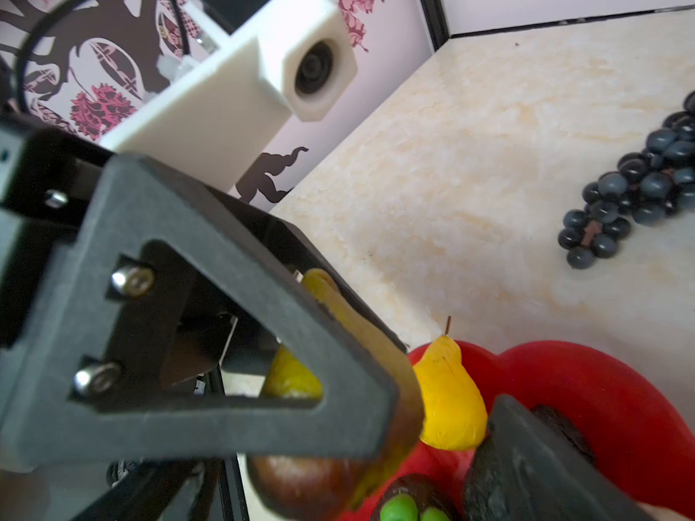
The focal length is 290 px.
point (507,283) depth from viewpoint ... 26.2 centimeters.
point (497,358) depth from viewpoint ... 19.0 centimeters.
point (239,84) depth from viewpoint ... 9.7 centimeters.
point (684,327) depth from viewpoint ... 18.5 centimeters.
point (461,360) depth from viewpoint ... 19.9 centimeters.
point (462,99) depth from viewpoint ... 46.0 centimeters.
